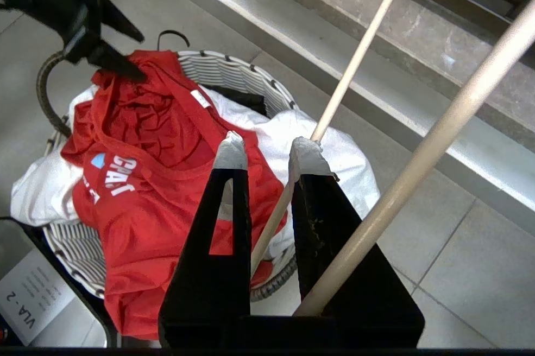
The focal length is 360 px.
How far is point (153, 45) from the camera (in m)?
0.906
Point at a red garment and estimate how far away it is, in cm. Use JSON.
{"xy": [146, 138], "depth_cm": 43.8}
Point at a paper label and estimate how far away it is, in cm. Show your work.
Position in the image: (32, 294)
Edges: (6, 320), (56, 272)
Size in pixels = sqrt((56 - 6)**2 + (320 - 272)**2) = 69 px
Physical size ~ 9.8 cm
Distance = focal length * physical size / size in pixels = 360 * 9.8 / 69 = 51.1 cm
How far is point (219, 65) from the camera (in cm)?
51.5
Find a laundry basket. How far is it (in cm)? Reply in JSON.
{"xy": [213, 69], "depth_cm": 52.7}
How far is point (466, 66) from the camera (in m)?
0.531
